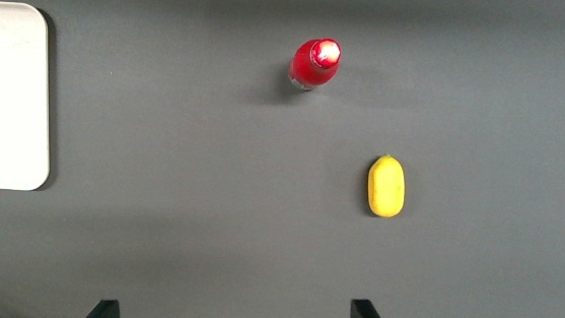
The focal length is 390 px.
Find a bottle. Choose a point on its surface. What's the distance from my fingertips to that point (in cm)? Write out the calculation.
Where the fingertips would meet: pixel (230, 307), depth ≈ 15.5 cm
Bottle: pixel (314, 63), depth ≈ 39.6 cm
Forward = object depth − fingertip depth = 39.6 − 15.5 = 24.1 cm
Right of the fingertips ≈ 7.0 cm
Down from the fingertips ≈ -16.4 cm
Distance = √(forward² + right² + down²) = √(24.1² + 7.0² + (-16.4)²) = 30.0 cm
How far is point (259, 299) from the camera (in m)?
0.609
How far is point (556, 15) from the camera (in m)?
0.544
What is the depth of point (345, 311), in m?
0.610
